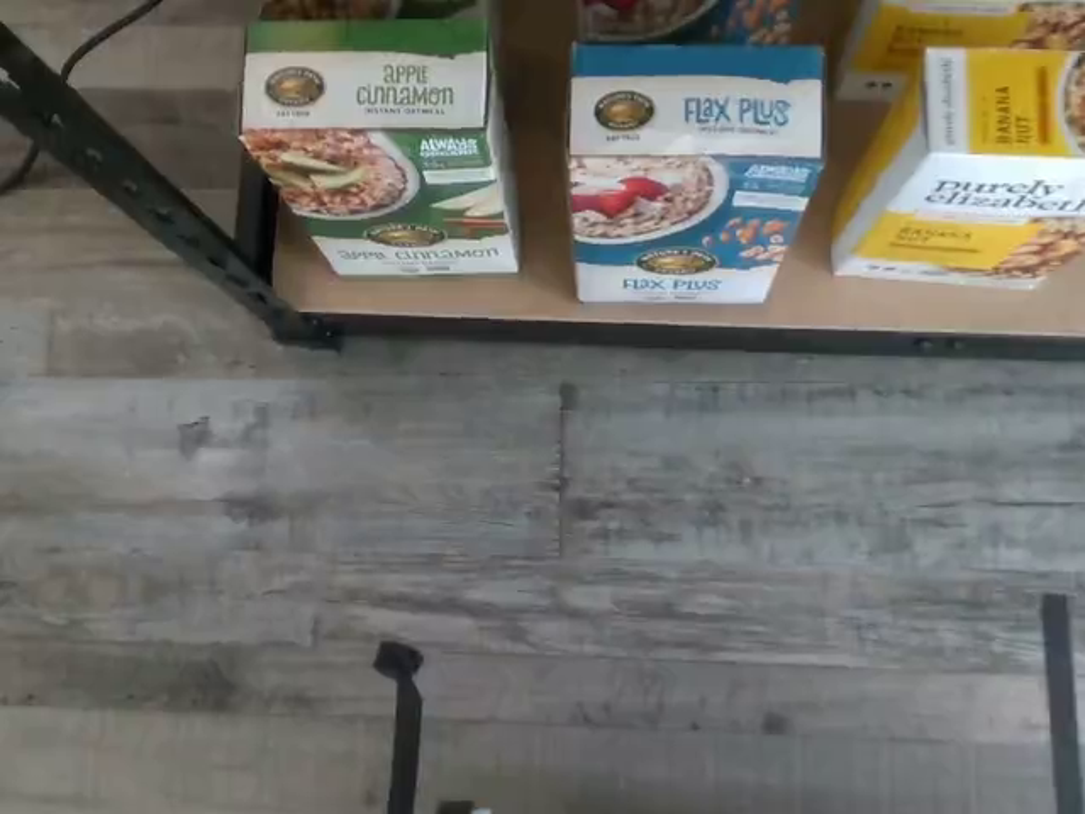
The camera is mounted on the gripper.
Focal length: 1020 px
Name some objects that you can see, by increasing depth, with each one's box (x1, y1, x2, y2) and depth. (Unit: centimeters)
1. green oatmeal box: [241, 0, 519, 276]; 50.7 cm
2. blue oatmeal box: [568, 44, 824, 304]; 50.9 cm
3. yellow and white box: [832, 49, 1085, 288]; 51.8 cm

